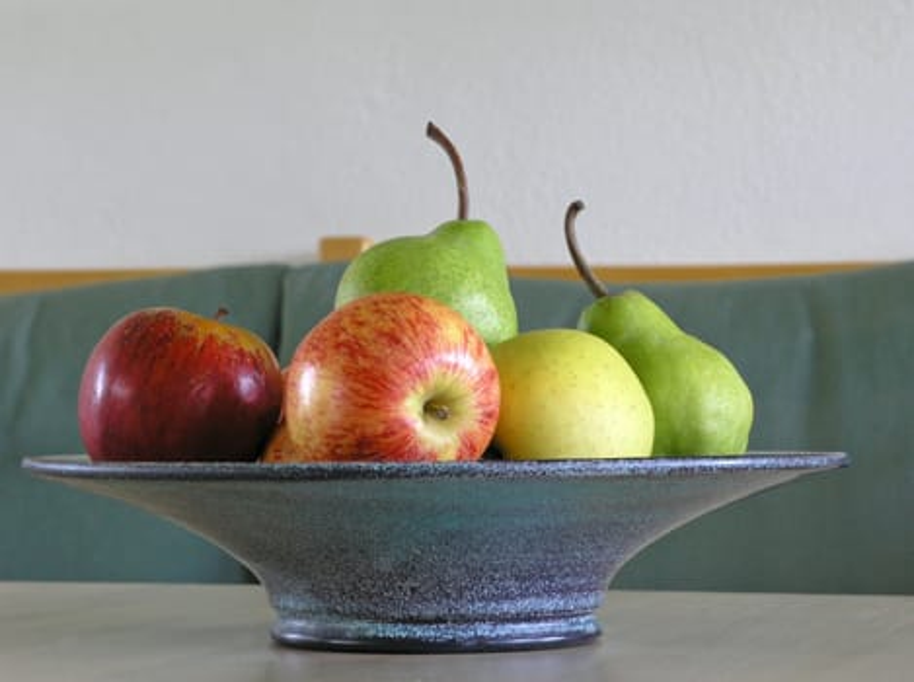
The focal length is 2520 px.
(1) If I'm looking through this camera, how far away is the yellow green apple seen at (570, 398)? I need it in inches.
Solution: 36.9 in
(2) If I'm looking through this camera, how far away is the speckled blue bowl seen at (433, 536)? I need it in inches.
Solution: 35.8 in
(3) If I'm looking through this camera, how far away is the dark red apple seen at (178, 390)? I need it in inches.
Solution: 37.7 in
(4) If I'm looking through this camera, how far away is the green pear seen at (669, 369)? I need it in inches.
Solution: 39.8 in
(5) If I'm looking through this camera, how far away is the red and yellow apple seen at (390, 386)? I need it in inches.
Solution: 35.5 in
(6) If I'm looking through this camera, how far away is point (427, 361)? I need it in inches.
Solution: 35.7 in
